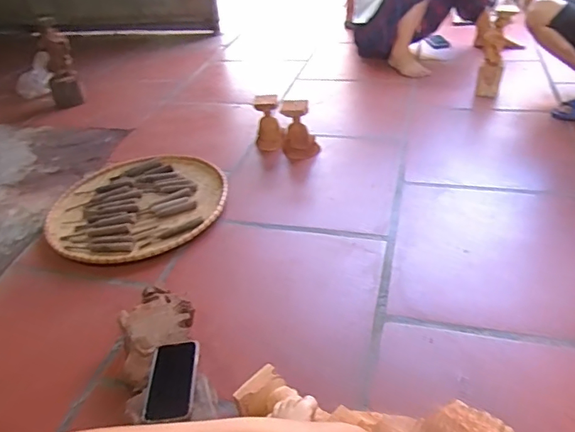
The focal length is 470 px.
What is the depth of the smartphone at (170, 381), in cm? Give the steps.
Edge pixels: (176, 343), (165, 422)
Physical span across the view ≈ 13.5 cm
Apparent span = √((176 − 165)² + (422 − 343)²) = 80 px
Depth = focal length × physical span / apparent span = 470 × 13.5 / 80 = 79.3 cm
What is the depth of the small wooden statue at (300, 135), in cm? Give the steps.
Edge pixels: (298, 99), (301, 160)
Physical span across the view ≈ 19.3 cm
Apparent span = √((301 − 298)² + (160 − 99)²) = 61 px
Depth = focal length × physical span / apparent span = 470 × 19.3 / 61 = 148.7 cm
